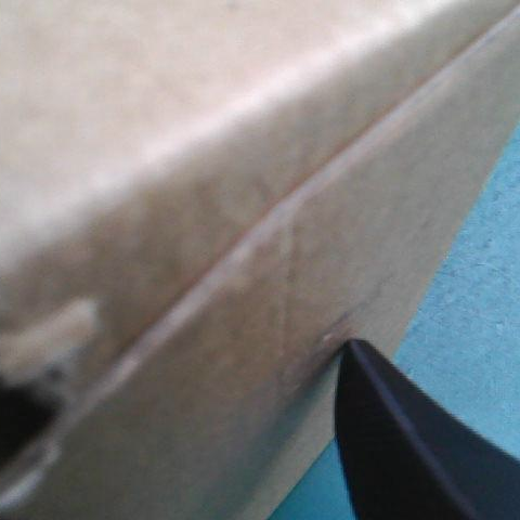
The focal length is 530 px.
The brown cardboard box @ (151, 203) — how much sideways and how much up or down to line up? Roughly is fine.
Left by 1 cm; up by 6 cm
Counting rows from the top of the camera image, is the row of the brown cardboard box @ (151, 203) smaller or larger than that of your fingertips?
Smaller
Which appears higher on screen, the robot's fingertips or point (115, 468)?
The robot's fingertips
